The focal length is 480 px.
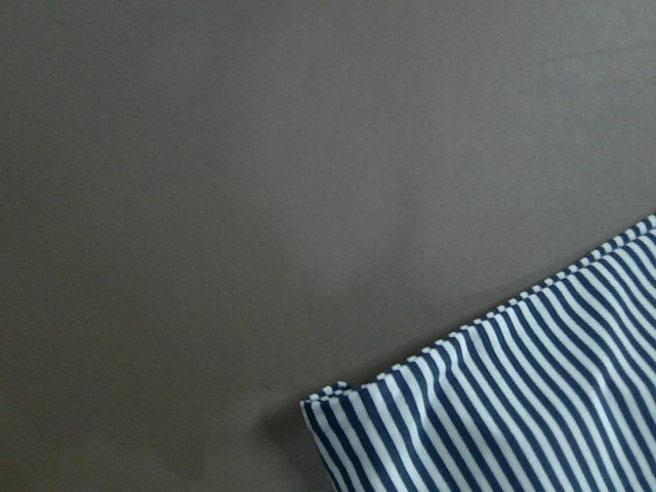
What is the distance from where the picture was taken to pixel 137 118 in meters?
0.176

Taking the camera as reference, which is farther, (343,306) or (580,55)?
(580,55)

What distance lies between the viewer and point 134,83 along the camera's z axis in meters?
0.177

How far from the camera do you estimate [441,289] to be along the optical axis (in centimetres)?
18.3

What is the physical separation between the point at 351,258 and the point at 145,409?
9.1cm

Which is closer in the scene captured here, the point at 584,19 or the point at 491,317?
the point at 491,317

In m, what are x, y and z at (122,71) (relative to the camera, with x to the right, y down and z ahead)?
(-0.076, -0.066, 0.177)

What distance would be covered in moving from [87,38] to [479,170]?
0.157m

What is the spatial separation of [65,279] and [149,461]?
71 mm

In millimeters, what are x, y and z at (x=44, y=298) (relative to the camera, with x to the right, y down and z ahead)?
(-99, 18, 167)

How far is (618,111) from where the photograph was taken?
0.654 feet

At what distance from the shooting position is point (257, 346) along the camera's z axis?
0.174 metres

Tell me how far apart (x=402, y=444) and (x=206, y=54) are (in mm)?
159

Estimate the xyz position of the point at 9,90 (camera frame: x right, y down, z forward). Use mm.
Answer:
(-115, -57, 172)

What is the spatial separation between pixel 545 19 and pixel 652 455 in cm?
17.8

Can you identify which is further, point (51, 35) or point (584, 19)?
point (584, 19)

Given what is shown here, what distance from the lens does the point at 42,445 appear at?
16.3 cm

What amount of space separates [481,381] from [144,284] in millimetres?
127

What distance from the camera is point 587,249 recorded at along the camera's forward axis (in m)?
0.192

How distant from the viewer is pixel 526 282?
0.188 m

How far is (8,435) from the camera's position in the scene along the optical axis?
0.530ft
